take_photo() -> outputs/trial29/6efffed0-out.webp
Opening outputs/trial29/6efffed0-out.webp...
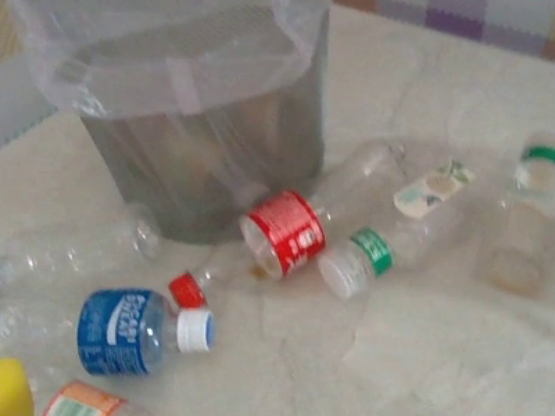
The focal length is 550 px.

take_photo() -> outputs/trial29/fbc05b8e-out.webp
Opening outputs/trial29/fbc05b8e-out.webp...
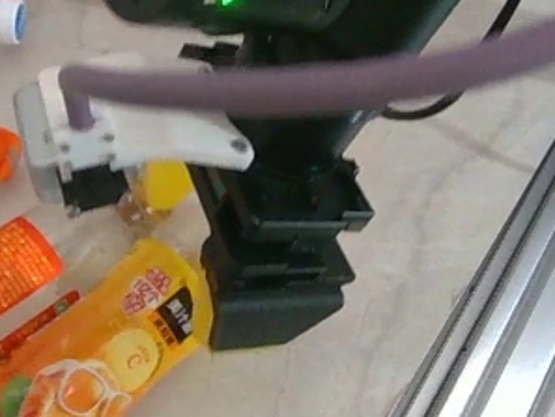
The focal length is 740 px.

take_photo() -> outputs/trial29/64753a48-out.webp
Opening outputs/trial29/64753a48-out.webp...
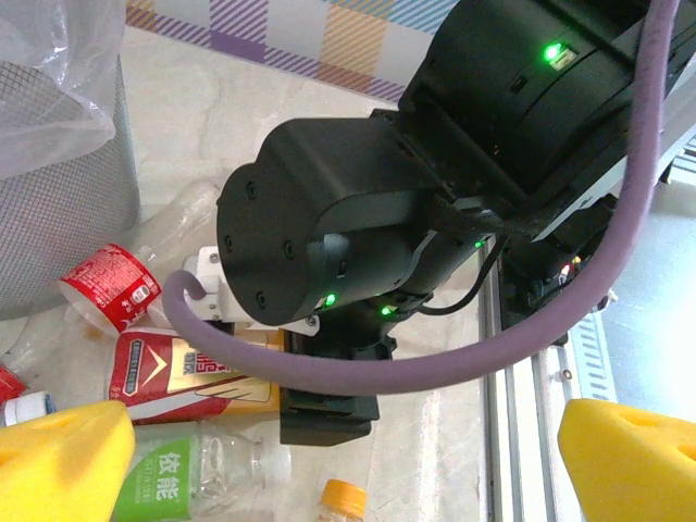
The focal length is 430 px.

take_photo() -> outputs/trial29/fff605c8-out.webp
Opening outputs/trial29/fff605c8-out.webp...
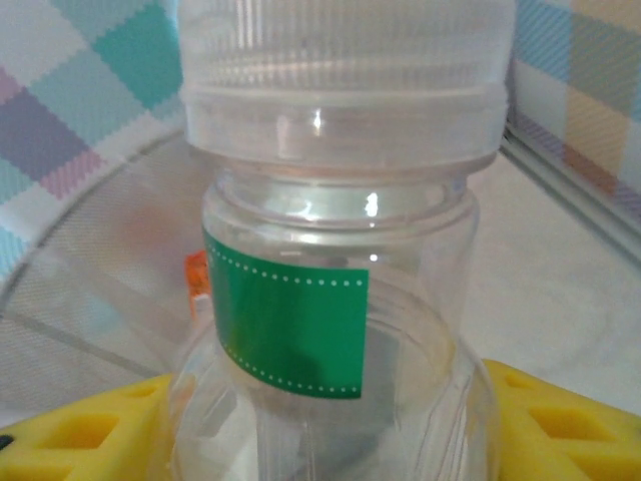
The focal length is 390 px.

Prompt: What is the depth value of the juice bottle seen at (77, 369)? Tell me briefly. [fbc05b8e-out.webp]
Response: About 331 mm from the camera.

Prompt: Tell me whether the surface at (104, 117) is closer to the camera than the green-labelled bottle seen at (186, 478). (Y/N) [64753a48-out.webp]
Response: Y.

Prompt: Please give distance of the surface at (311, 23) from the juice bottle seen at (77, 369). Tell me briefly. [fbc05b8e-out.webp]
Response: Roughly 203 mm.

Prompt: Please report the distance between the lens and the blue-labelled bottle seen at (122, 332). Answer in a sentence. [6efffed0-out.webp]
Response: The depth is 387 mm.

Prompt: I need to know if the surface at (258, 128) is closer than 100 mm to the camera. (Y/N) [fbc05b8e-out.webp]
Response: N.

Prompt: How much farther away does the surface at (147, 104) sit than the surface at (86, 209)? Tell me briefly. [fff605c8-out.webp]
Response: About 122 mm further away.

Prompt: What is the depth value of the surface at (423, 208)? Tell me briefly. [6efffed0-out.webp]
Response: Depth: 435 mm.

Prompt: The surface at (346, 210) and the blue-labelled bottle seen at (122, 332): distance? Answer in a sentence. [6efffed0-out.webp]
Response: It's about 207 mm.

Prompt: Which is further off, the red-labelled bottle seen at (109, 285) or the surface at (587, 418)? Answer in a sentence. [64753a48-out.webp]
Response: The more distant is the red-labelled bottle seen at (109, 285).

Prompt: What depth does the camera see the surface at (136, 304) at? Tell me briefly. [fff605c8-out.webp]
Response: Somewhere near 378 mm.

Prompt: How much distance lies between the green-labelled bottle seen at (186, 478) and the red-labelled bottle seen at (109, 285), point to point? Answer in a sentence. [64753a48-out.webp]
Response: That's roughly 149 mm.

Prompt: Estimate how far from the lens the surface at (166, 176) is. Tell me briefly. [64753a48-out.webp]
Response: Roughly 459 mm from the viewpoint.

